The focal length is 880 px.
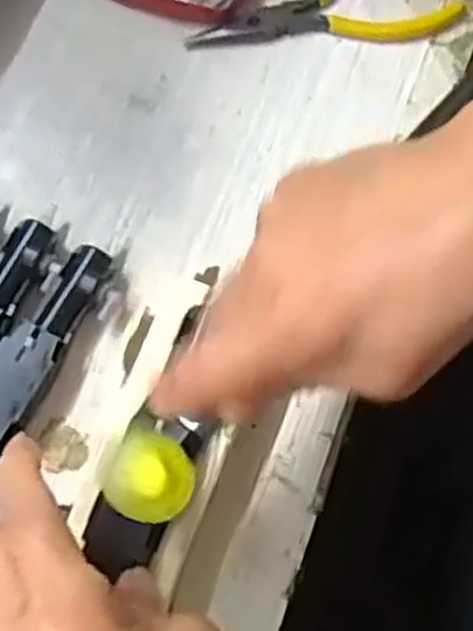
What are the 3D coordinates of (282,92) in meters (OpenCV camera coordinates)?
(0.021, -0.102, 0.394)

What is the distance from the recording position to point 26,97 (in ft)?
1.296

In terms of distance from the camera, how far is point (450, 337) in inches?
9.61

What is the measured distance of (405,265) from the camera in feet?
0.793

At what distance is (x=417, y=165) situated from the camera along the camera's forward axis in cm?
25.6

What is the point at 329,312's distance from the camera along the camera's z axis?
0.242 m

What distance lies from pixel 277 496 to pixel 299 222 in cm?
12.8

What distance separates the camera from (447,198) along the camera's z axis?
0.245m

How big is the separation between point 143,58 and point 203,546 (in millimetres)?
215

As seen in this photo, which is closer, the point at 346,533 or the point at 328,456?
the point at 328,456

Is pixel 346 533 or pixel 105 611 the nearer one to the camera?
pixel 105 611

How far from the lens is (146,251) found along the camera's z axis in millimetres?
375

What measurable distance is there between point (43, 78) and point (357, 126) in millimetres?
145

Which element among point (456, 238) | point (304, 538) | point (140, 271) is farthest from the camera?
point (140, 271)

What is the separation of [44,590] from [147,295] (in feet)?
0.490

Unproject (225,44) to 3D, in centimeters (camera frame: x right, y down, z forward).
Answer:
(-0.5, -12.6, 40.0)

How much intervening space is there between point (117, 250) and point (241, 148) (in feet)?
0.233

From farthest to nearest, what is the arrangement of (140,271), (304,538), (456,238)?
(140,271) > (304,538) > (456,238)

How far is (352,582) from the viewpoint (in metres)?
0.386

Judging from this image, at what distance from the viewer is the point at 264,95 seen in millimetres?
394

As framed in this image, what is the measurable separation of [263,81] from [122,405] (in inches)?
6.29

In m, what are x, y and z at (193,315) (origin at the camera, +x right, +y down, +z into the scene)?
(-0.017, -0.001, 0.340)
